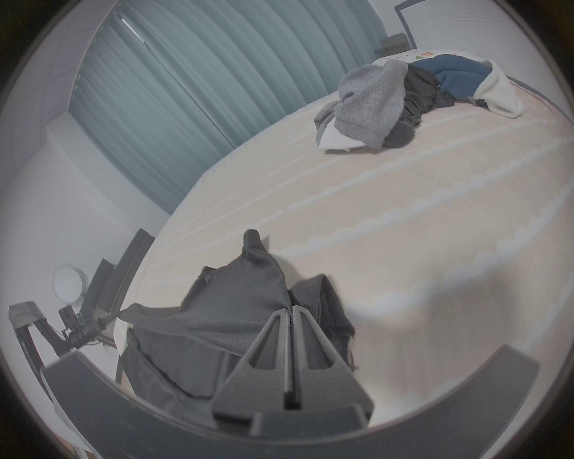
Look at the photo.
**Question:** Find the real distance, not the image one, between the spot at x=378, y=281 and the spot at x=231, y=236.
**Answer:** The 3D distance between the spot at x=378, y=281 and the spot at x=231, y=236 comes to 247 millimetres.

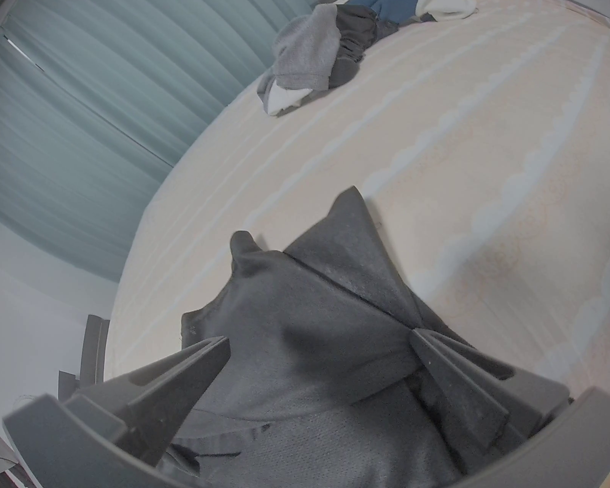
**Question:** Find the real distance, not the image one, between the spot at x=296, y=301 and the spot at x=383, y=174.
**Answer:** The 3D distance between the spot at x=296, y=301 and the spot at x=383, y=174 comes to 111 millimetres.

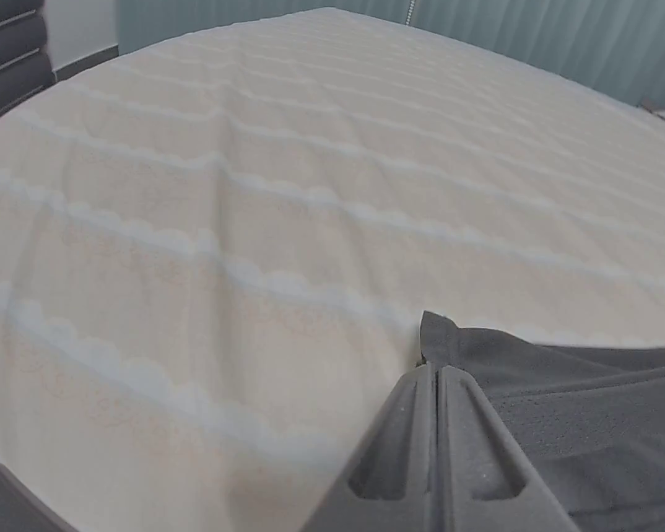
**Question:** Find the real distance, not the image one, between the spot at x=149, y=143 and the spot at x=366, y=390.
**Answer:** The 3D distance between the spot at x=149, y=143 and the spot at x=366, y=390 comes to 268 millimetres.

